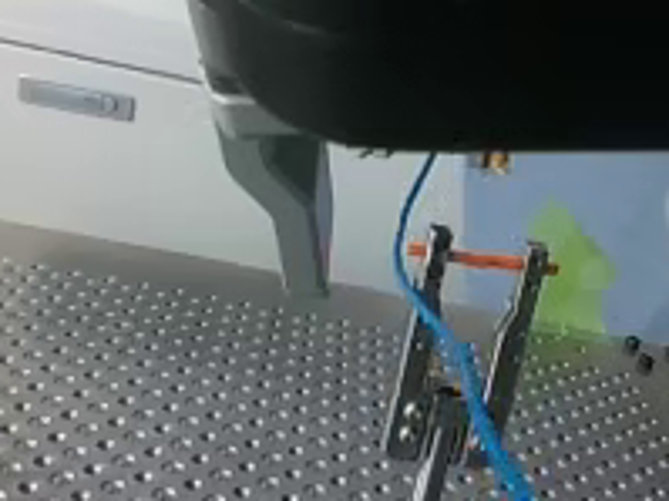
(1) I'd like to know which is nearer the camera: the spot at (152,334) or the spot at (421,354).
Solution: the spot at (421,354)
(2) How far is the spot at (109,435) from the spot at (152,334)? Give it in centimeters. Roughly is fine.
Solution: 11 cm
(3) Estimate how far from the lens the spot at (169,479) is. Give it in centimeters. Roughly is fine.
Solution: 43 cm
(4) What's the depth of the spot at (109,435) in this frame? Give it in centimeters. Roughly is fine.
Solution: 45 cm
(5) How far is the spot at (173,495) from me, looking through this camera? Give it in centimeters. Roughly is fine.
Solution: 42 cm
